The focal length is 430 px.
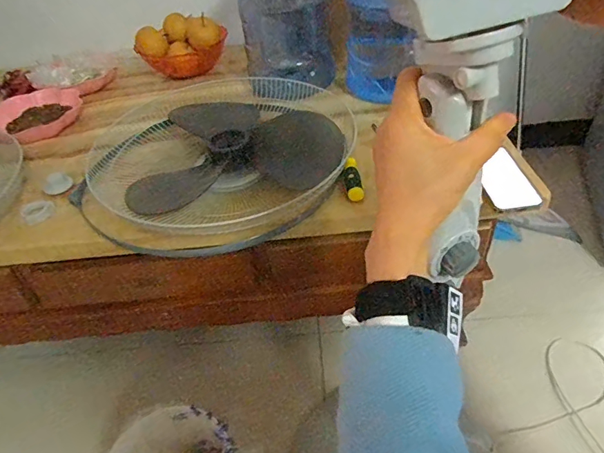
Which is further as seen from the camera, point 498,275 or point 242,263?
point 498,275

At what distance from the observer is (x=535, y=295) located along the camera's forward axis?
106.5 centimetres

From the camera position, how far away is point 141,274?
0.793 meters

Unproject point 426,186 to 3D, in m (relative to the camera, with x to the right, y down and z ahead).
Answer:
(0.081, -0.026, 0.284)

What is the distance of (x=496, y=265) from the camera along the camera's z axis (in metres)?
1.121

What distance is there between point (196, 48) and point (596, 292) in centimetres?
113.6

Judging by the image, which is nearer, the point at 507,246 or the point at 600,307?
the point at 600,307

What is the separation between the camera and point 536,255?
1150 mm

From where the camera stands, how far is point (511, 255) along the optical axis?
1154mm

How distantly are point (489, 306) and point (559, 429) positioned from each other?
289 millimetres

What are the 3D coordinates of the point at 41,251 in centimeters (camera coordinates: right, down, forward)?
(-41.8, 3.9, 69.4)

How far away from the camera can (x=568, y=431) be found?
84.7cm

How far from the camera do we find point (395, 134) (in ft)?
0.948

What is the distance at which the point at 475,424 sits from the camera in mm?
831

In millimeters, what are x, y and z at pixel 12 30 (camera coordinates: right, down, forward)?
(-986, -666, 1471)

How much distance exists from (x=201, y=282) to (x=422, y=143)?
65.3cm

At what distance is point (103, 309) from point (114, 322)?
0.034 metres

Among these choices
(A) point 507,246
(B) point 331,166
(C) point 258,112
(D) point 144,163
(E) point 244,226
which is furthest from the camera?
(A) point 507,246

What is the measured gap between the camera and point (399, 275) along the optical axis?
0.904 ft

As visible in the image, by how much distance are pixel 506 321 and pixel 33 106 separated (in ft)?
3.981

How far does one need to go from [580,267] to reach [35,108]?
1.386 meters

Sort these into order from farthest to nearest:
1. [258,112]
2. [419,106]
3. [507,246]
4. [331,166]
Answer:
[507,246], [258,112], [331,166], [419,106]

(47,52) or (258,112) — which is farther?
(47,52)
